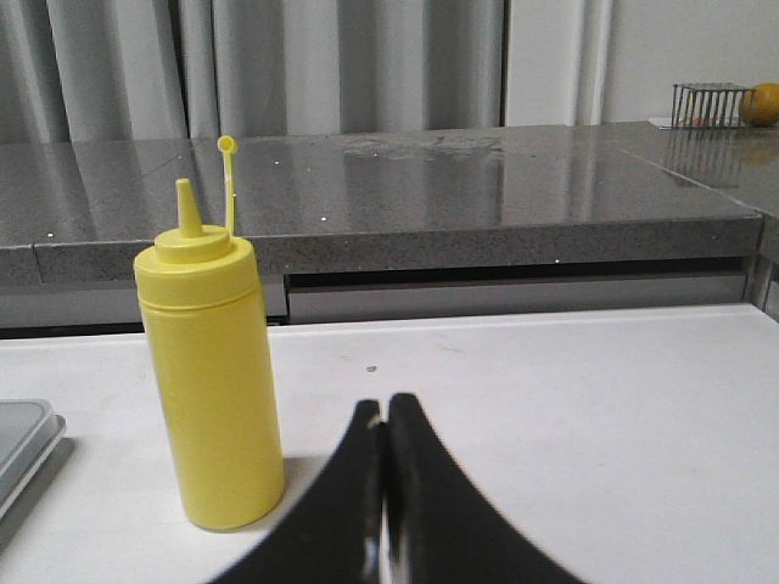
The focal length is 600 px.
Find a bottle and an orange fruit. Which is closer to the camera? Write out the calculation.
Bottle: pixel (201, 301), depth ≈ 30.2 cm
Orange fruit: pixel (758, 110), depth ≈ 101.0 cm
Comparison: 30.2 < 101.0
Closer to the camera: bottle
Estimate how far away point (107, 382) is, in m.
0.516
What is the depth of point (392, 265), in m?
0.575
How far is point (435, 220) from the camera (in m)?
0.595
